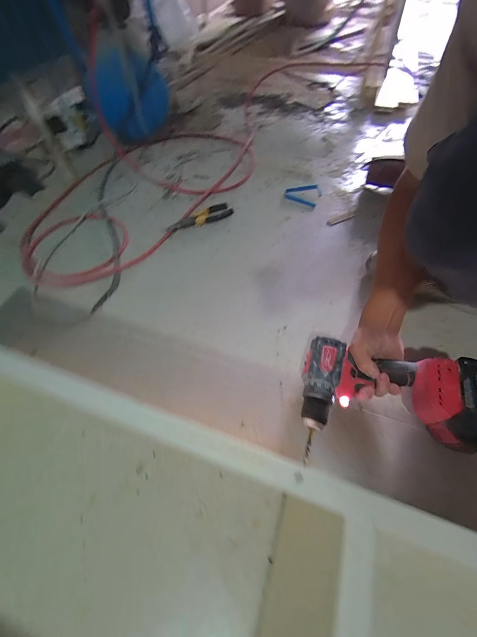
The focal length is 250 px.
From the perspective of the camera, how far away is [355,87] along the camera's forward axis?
1152 mm

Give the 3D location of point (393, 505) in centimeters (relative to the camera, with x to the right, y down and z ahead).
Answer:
(9.8, 11.7, 16.0)

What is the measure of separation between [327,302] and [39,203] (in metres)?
0.923

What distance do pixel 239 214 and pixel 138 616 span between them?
0.767 metres

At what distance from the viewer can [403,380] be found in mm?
386

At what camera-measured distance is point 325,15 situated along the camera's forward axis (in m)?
1.761

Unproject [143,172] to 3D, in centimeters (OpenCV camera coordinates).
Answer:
(-31.2, -47.9, 83.4)

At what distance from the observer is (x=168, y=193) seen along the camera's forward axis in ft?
2.532

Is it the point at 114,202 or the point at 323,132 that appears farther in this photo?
the point at 323,132

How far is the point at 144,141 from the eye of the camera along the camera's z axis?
90.2 cm

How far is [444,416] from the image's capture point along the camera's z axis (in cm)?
33.5

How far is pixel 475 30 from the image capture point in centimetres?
21.3

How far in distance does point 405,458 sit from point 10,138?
1677 millimetres

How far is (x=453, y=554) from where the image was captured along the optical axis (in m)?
0.149

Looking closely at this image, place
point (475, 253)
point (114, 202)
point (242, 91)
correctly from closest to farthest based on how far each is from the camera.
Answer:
point (475, 253)
point (114, 202)
point (242, 91)

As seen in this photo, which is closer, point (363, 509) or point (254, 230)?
point (363, 509)

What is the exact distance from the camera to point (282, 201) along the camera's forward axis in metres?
0.734

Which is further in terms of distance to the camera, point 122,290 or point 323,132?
point 323,132

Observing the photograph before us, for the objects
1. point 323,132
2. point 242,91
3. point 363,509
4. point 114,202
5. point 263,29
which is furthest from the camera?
point 263,29

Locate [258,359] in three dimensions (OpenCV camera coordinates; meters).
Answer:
(0.038, 0.079, 0.483)

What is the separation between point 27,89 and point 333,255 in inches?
65.59

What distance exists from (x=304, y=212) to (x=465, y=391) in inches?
21.55

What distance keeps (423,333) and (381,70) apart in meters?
1.259
